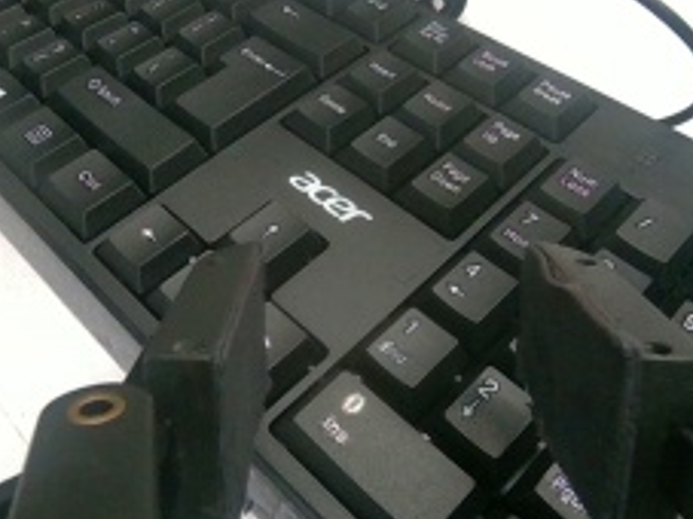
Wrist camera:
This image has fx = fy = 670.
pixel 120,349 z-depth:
6 inches
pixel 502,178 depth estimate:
6 inches
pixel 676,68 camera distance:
8 inches
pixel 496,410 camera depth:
5 inches
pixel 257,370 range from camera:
4 inches
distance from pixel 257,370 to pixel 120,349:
3 inches
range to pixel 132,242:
6 inches
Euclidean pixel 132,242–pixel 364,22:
4 inches
